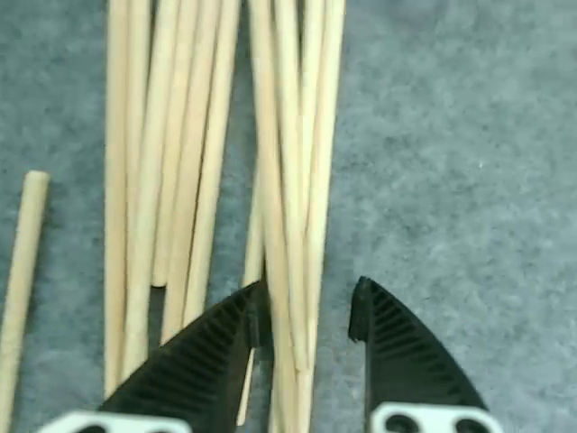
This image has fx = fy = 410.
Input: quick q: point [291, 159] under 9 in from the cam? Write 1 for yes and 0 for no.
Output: 1
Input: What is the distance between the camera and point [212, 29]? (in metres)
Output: 0.112 m
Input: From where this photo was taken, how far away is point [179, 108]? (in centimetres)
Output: 11.4 cm
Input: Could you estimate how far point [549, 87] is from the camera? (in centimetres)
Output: 12.4 cm
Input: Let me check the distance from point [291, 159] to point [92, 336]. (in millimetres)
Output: 80 mm
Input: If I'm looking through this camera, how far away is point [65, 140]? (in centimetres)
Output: 12.0 cm
